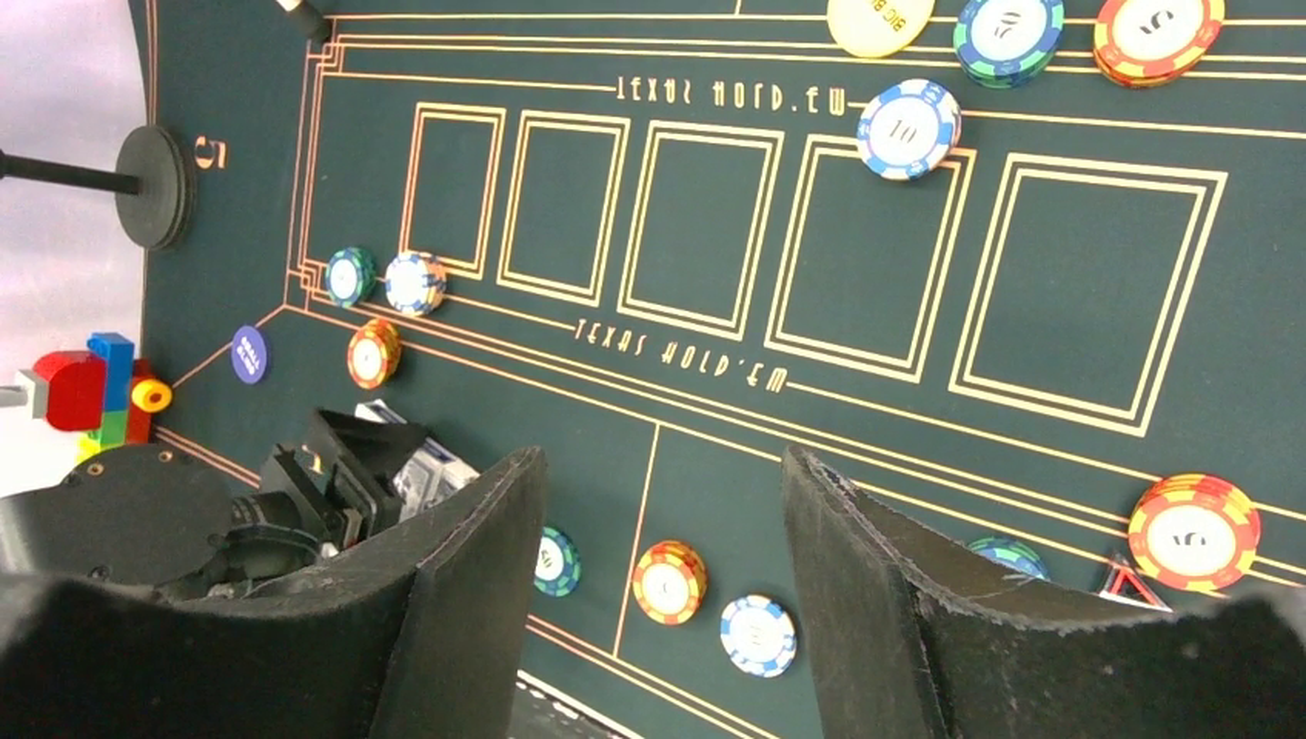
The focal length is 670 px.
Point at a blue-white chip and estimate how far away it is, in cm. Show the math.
Position in the image: (760, 638)
Edge pixels: (758, 595), (758, 676)
Size in pixels = 676 - 595 = 81 px
True size ≈ 4.4 cm
Depth = focal length * true size / size in pixels = 670 * 4.4 / 81 = 36.4 cm
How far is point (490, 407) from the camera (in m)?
0.44
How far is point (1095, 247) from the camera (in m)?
0.28
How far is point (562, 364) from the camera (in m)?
0.41
